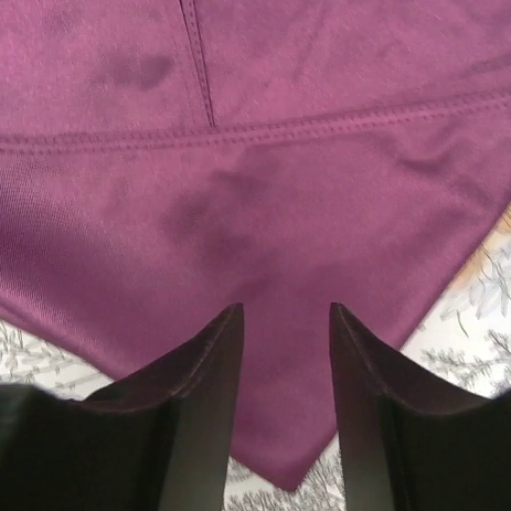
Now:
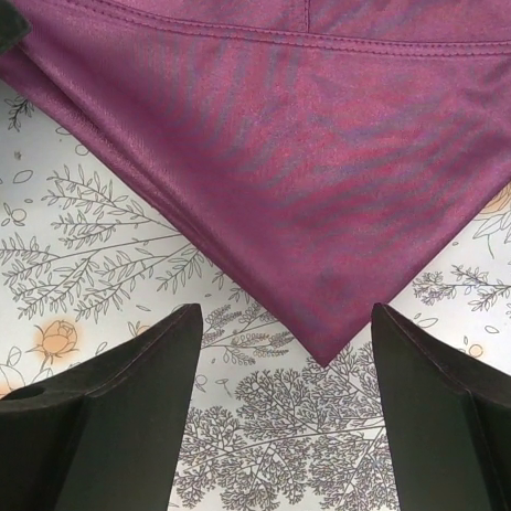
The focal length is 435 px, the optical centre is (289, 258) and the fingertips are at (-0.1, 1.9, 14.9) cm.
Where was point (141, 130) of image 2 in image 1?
[28, 281]
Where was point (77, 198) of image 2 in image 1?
out of view
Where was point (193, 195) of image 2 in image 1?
[106, 345]
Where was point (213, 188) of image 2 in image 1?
[130, 329]
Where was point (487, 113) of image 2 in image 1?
[435, 183]
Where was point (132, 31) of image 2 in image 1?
[4, 162]
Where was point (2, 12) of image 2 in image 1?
out of view
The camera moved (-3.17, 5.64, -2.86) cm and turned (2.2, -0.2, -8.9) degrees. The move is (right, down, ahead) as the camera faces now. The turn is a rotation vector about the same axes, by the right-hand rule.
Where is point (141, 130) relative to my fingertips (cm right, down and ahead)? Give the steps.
In image 1: (28, 281)
Lens distortion: small
Corrected for the turn = (28, 281) rotated by (-2.2, 0.2, 8.9) degrees = (28, 257)
Disparity in y = 257 - 130 = 127 px
Pixels from centre = 257 - 258 = -1 px
Depth = (focal length · move down - pixels from centre · move ahead) / disparity = (435 · 5.64 - (-1) · (-2.86)) / 127 = (2453.4 - 2.86) / 127 = 2450.54 / 127 = 19.3 cm
Right of the camera = (x - centre x) · depth / focal length = (141 - 289) · 19.3 / 435 = -6.6 cm
Down from the camera = (y - centre y) · depth / focal length = (130 - 258) · 19.3 / 435 = -5.7 cm
Offset = (right, down, depth) - fingertips = (-6.6, -5.7, 19.3) - (-0.1, 1.9, 14.9) = (-6.5, -7.6, 4.4) cm
If I closed now, would that point be between the fingertips? no
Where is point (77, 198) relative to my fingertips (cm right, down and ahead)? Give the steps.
In image 1: out of view, so can't triangulate
Estimated depth ≈ 21.2 cm
Right of the camera = (x - centre x) · depth / focal length = (77 - 289) · 21.2 / 435 = -10.3 cm
Down from the camera = (y - centre y) · depth / focal length = (198 - 258) · 21.2 / 435 = -2.9 cm
Offset = (right, down, depth) - fingertips = (-10.3, -2.9, 21.2) - (-0.1, 1.9, 14.9) = (-10.2, -4.8, 6.3) cm
If I closed now, would that point be between the fingertips? no
